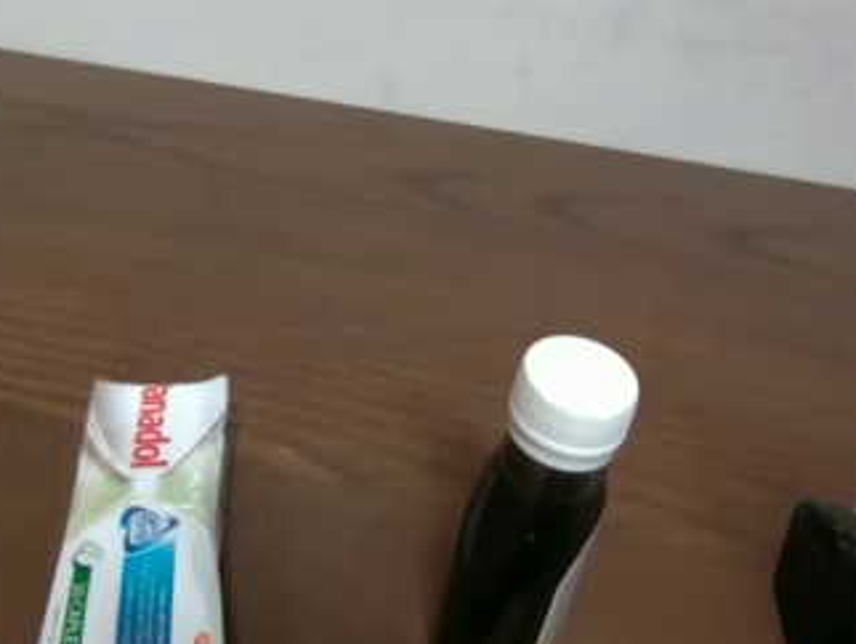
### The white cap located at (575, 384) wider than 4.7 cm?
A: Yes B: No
B

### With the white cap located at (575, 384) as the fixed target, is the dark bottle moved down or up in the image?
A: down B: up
B

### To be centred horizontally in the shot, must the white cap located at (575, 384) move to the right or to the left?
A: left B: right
A

